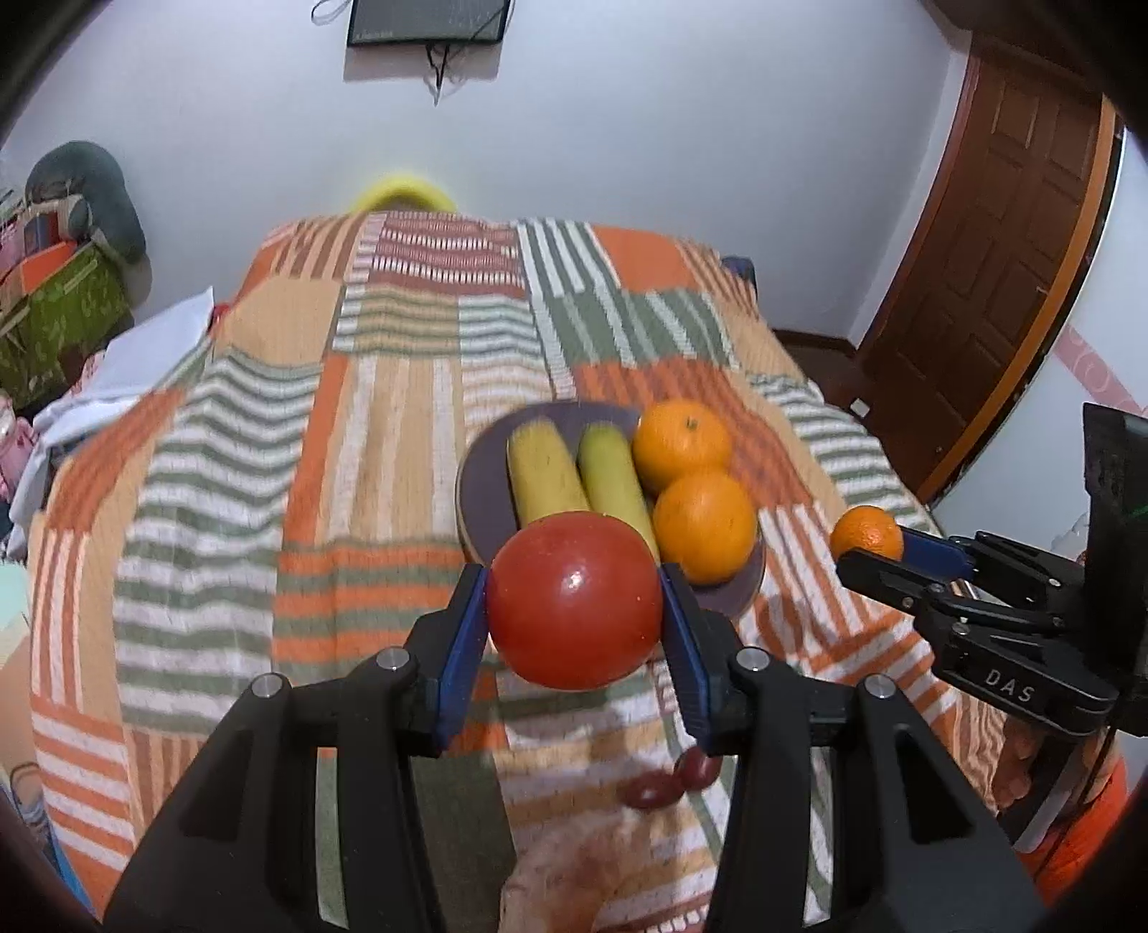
If a portrait-mode effect kept the foreground crisp and blurred the background, which of the orange @ (703,519) or the red tomato @ (572,588) would end up sharper?
The red tomato

Judging sizes from this photo as if everything were the same distance away, would you overestimate or underestimate the size of the orange @ (703,519) relative to the red tomato @ (572,588)?
Underestimate

